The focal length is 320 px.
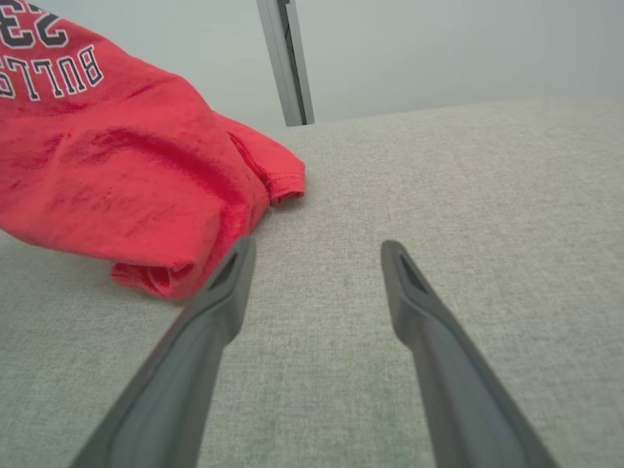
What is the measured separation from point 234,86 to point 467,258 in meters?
0.616

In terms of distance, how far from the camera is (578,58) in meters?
0.542

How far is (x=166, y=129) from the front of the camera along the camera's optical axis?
0.600ft

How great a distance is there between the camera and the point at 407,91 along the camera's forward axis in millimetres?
623

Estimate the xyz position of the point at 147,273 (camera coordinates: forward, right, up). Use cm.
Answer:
(18.0, -9.2, -2.2)

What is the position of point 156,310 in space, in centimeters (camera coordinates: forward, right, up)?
(18.9, -9.1, -4.5)

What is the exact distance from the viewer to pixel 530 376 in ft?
0.427

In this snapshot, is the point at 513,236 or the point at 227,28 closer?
the point at 513,236

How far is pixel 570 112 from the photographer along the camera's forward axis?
0.301 meters

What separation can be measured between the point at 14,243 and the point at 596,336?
417 mm

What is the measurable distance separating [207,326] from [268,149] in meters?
0.195

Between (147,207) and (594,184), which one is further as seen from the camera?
(594,184)

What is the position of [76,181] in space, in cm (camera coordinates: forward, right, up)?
(17.1, -12.7, 2.9)

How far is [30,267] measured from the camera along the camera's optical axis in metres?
0.245

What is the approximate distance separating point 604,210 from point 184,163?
0.864 feet

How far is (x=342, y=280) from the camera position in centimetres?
18.3

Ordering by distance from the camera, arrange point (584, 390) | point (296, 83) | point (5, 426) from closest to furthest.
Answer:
point (584, 390), point (5, 426), point (296, 83)

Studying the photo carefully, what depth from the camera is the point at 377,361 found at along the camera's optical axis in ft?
0.482

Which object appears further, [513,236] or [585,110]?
[585,110]

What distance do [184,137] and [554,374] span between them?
0.219 metres

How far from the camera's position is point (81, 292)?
0.213 metres

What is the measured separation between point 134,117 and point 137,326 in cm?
12.0

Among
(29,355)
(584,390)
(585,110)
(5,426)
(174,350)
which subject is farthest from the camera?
(585,110)
